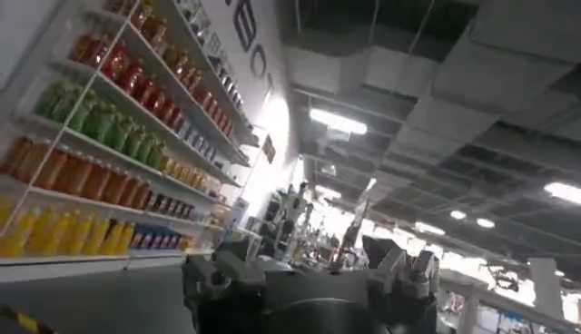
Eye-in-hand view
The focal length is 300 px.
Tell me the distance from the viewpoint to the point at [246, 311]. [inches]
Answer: about 5.0 inches
